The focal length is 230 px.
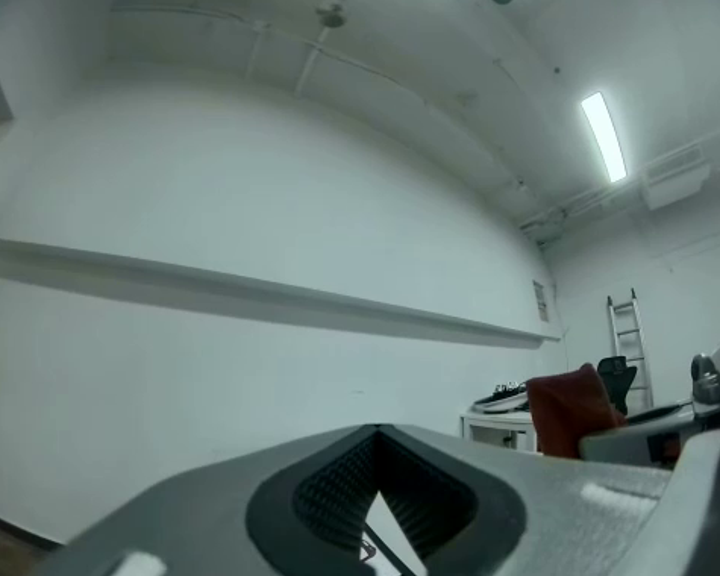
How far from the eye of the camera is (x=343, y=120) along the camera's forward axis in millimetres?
1570

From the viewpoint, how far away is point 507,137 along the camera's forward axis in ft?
5.877

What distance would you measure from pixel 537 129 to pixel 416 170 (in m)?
1.351

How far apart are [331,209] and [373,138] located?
0.916m

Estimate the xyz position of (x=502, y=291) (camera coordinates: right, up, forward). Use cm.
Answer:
(129.9, -1.7, 187.9)

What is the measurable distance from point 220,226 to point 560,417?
1.155 m

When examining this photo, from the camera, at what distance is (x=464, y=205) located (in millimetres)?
2018

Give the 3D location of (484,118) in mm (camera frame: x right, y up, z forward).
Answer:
(1098, 1566, 1684)

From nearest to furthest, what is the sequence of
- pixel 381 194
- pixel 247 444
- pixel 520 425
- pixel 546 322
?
pixel 247 444
pixel 520 425
pixel 381 194
pixel 546 322

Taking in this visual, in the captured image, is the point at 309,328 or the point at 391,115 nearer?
the point at 309,328

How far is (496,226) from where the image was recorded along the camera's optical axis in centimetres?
226.1

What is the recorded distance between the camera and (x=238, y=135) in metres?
1.094

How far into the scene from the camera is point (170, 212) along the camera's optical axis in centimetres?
81.5

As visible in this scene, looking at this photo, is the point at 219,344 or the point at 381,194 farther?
the point at 381,194

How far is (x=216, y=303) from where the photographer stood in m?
0.918

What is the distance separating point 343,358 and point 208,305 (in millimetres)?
679

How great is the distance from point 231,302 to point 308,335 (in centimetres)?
38.7

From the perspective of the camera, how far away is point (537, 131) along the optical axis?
5.417ft

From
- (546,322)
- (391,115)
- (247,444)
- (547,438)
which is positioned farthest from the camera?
(546,322)

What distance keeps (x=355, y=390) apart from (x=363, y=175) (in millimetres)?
1316

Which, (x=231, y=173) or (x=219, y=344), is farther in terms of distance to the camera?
(x=231, y=173)

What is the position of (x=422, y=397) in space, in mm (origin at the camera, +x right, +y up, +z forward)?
(377, -669, 1267)

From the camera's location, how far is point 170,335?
0.786 metres
